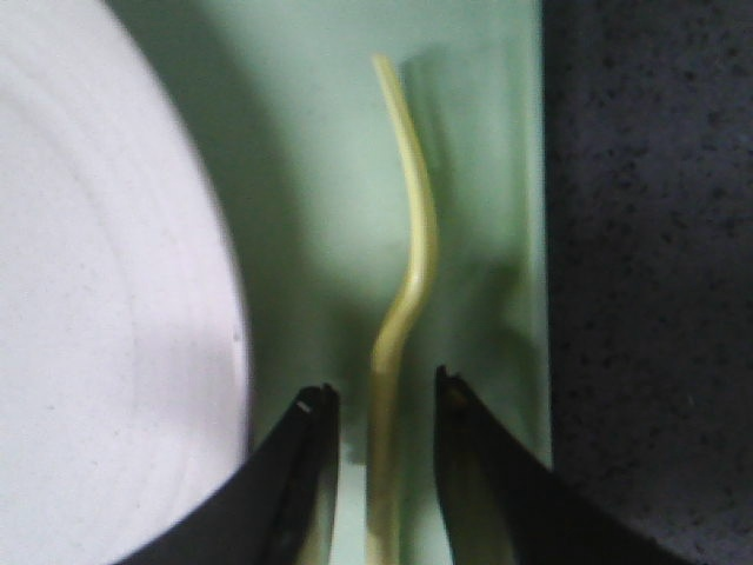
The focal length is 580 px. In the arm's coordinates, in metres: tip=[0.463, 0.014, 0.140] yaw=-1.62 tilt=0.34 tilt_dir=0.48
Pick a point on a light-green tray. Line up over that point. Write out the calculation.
Light-green tray: pixel (271, 81)
Going straight down, the gripper lands at: (392, 417)
Gap right in the picture ≈ -0.027 m
Gap up in the picture ≈ 0.073 m
Picture right, in the arm's axes = (cos(yaw), sin(yaw)) = (cos(-1.62), sin(-1.62)) = (-0.049, -0.999)
Picture up, in the arm's axes = (-sin(yaw), cos(yaw)) = (0.999, -0.049)
Move = gap right · picture right + gap up · picture up = -0.027 · (-0.049, -0.999) + 0.073 · (0.999, -0.049) = (0.074, 0.023) m
New position = tip + move = (0.463, 0.014) + (0.074, 0.023) = (0.537, 0.037) m
Length of the move = √(0.074² + 0.023²) = 0.077 m
Lined up to begin with (within 0.02 m)? 0.077 ≥ 0.02, so no
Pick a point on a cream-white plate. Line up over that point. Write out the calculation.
Cream-white plate: pixel (124, 367)
Going straight down, the gripper lands at: (392, 417)
Gap right in the picture ≈ -0.066 m
Gap up in the picture ≈ 0.008 m
Picture right, in the arm's axes = (cos(yaw), sin(yaw)) = (cos(-1.62), sin(-1.62)) = (-0.049, -0.999)
Picture up, in the arm's axes = (-sin(yaw), cos(yaw)) = (0.999, -0.049)
Move = gap right · picture right + gap up · picture up = -0.066 · (-0.049, -0.999) + 0.008 · (0.999, -0.049) = (0.011, 0.066) m
New position = tip + move = (0.463, 0.014) + (0.011, 0.066) = (0.474, 0.080) m
Length of the move = √(0.011² + 0.066²) = 0.067 m
Lined up to begin with (within 0.02 m)? 0.067 ≥ 0.02, so no
